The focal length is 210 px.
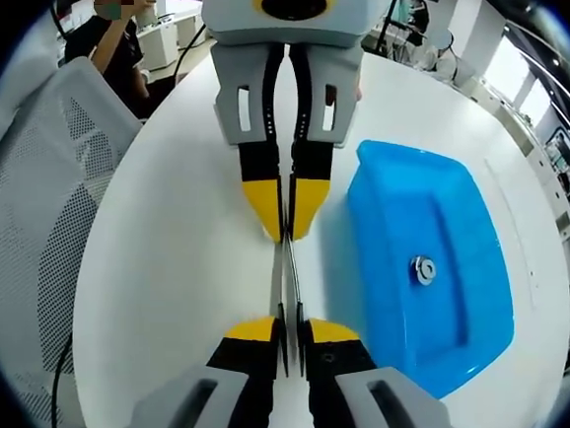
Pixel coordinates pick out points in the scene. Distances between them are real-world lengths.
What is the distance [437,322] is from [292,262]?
0.424 ft

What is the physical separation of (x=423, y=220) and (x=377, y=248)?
0.290 ft

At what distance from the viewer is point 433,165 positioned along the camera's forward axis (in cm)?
14.4

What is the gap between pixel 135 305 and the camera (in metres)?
0.113

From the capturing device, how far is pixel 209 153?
0.189 metres

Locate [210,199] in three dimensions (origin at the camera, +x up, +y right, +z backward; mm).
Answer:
(12, -61, -162)

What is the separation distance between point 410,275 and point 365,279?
0.043 metres

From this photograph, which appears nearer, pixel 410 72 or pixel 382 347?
pixel 382 347

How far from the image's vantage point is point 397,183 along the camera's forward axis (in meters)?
0.163

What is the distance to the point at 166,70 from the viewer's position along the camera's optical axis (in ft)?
6.844

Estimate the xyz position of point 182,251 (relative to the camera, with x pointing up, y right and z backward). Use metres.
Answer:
(-0.027, -0.075, -0.139)

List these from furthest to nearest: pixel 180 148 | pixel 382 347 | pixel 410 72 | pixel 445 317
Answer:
pixel 410 72 > pixel 180 148 > pixel 445 317 > pixel 382 347

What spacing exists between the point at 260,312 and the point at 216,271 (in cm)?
4.1

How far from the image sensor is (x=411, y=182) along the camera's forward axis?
0.162m

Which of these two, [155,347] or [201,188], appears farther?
[201,188]

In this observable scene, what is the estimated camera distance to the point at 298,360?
107 mm

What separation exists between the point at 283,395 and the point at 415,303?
11.6 cm

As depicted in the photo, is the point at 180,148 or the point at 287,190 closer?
the point at 287,190

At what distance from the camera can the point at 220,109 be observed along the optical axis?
10.1 centimetres

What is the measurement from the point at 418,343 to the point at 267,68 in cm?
20.6

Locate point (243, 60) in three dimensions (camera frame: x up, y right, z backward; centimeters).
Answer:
(8.3, -2.3, -8.9)

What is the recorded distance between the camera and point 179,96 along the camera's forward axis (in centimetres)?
25.5

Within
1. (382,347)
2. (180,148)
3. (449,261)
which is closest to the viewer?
(382,347)
